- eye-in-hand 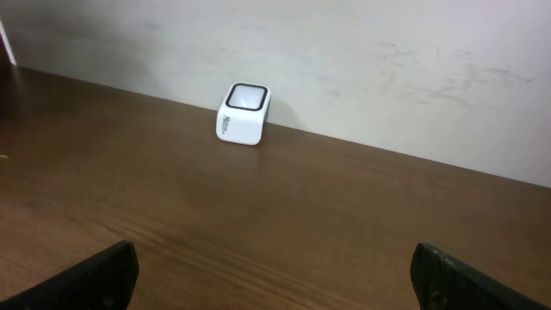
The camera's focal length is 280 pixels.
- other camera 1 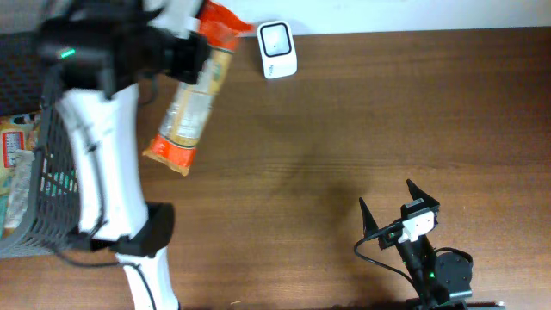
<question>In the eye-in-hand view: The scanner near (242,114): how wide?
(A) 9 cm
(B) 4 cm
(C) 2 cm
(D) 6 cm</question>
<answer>A</answer>
